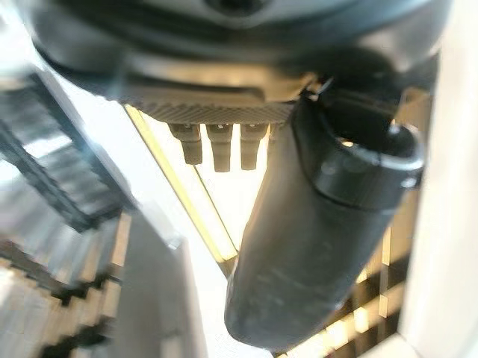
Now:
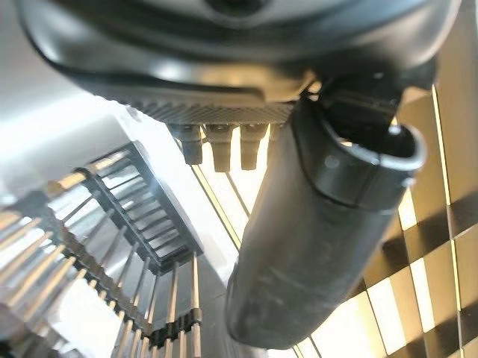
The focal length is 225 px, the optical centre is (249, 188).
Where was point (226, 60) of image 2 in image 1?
on the gripper
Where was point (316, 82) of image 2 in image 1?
on the gripper
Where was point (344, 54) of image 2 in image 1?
on the gripper
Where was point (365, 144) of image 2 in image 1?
on the gripper
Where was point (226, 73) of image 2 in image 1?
on the gripper
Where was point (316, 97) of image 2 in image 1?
on the gripper
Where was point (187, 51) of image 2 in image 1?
on the gripper
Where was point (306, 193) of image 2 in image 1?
on the gripper
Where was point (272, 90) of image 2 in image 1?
on the gripper
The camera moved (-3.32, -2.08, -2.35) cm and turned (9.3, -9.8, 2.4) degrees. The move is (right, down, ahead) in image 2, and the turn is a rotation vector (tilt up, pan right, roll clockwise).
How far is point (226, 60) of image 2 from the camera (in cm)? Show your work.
Match in image 1: it moves with the camera, so can't triangulate
Depth ≈ 4.4 cm
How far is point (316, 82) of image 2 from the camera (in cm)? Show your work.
Match in image 1: it moves with the camera, so can't triangulate
Depth ≈ 5.0 cm
